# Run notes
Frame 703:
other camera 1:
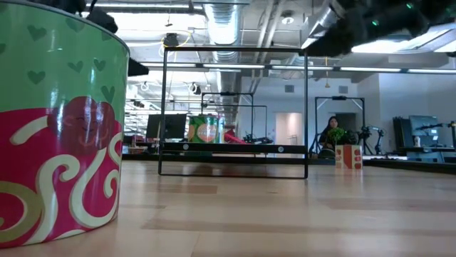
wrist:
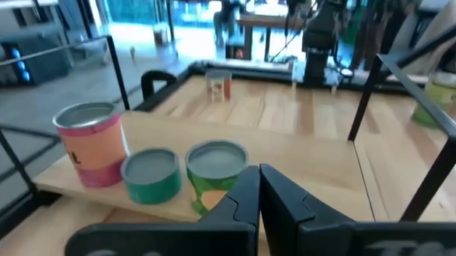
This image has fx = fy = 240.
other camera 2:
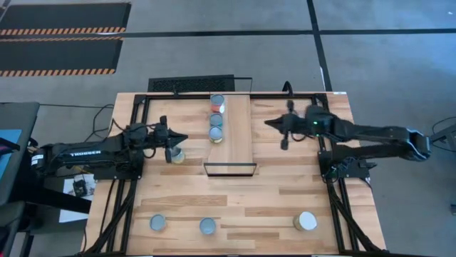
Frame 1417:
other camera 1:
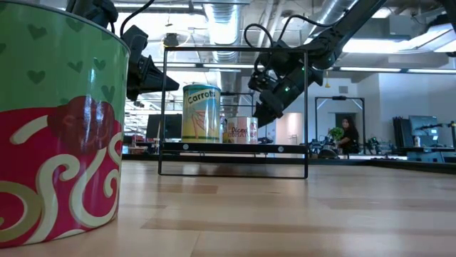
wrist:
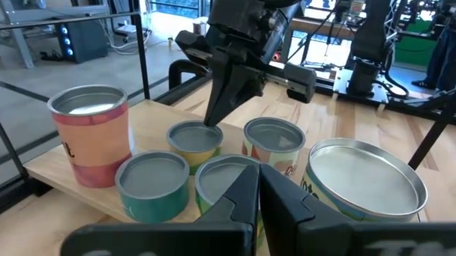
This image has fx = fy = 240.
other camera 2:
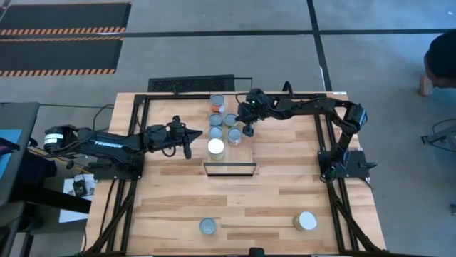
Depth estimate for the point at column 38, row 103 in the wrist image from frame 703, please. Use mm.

The depth is 2453 mm.

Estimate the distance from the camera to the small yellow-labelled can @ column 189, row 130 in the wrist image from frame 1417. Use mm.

297 mm or so.

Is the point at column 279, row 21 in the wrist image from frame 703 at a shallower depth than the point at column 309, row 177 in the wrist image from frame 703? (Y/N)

N

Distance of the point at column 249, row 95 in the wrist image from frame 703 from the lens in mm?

Close to 631 mm.

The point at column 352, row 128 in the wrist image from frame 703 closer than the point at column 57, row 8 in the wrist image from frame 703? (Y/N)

Y

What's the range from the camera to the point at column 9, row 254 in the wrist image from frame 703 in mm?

About 271 mm from the camera.

